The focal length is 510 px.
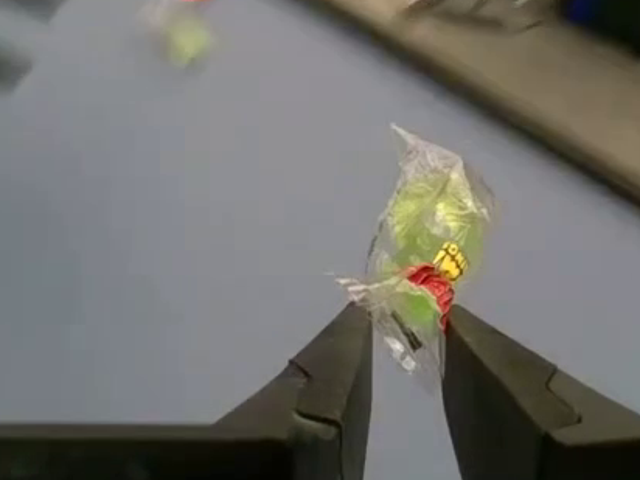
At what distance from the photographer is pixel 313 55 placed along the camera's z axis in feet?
1.548

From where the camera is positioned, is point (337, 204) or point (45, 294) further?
point (337, 204)

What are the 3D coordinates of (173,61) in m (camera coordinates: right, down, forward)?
(-0.124, -0.153, 0.441)

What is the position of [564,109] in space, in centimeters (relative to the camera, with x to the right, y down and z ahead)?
(92.9, -49.6, 183.2)

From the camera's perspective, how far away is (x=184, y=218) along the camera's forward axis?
13.99 inches

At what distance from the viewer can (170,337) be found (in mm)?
308

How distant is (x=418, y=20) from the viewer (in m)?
2.029

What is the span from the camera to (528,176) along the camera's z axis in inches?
16.64

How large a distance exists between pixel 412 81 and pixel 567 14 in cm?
219.1

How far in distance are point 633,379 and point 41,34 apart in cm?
52.9

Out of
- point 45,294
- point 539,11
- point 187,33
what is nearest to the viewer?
point 45,294

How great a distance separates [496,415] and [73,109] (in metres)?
0.407

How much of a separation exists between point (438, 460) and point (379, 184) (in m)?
0.204

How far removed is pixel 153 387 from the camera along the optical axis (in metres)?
0.291

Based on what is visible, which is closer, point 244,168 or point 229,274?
point 229,274

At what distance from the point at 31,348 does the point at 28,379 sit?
18 millimetres

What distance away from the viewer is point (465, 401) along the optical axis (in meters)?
0.085

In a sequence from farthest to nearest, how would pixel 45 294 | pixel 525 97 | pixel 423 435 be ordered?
1. pixel 525 97
2. pixel 45 294
3. pixel 423 435

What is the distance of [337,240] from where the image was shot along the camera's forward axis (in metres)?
0.361

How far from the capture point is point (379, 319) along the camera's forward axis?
0.334ft

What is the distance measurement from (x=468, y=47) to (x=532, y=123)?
1726mm

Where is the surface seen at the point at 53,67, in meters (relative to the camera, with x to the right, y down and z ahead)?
(-0.211, -0.138, 0.418)

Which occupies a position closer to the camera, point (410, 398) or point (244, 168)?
point (410, 398)
